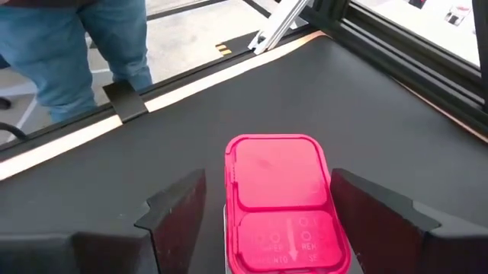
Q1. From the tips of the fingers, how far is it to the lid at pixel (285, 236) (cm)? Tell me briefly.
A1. From the fingertips, the distance to the lid at pixel (285, 236) comes to 2.6 cm.

